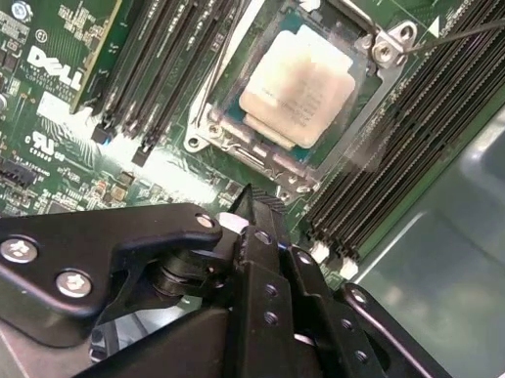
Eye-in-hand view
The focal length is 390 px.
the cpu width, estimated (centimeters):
4.4
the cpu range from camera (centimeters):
17.8
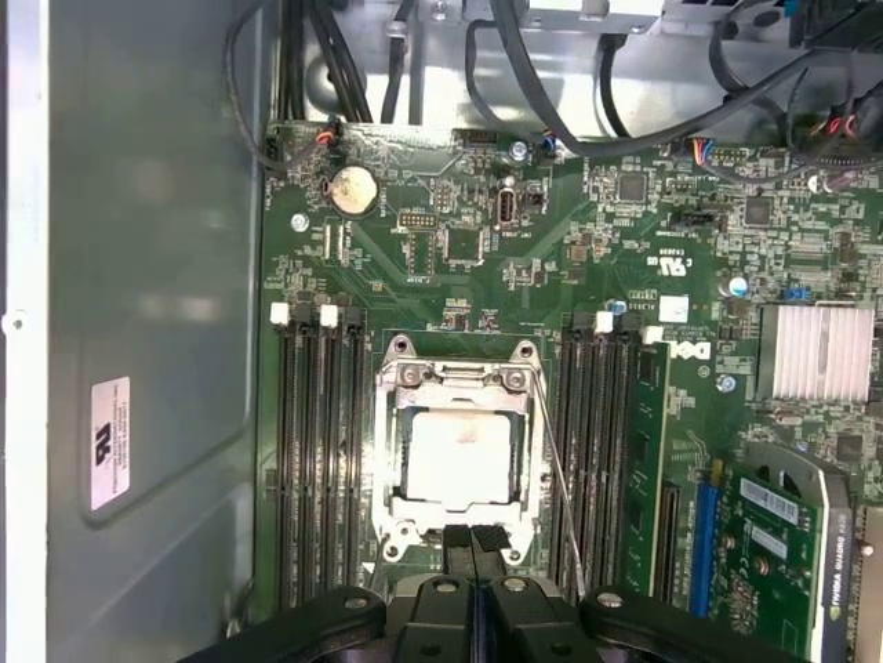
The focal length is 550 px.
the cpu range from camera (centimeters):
24.2
